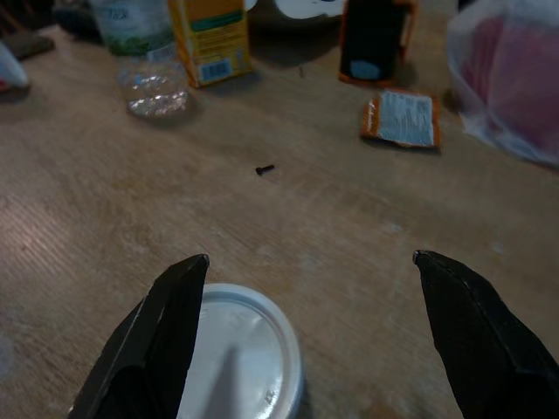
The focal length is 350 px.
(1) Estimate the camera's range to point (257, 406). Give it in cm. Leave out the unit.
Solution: 12.2
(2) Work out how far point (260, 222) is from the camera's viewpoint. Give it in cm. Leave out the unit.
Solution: 23.5
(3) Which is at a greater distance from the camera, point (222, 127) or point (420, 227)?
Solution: point (222, 127)
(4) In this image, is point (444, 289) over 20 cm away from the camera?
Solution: No
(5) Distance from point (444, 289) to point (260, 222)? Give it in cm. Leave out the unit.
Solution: 15.5
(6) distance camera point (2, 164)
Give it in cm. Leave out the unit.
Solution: 28.6
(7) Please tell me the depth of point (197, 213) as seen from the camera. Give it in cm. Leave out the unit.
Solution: 24.1
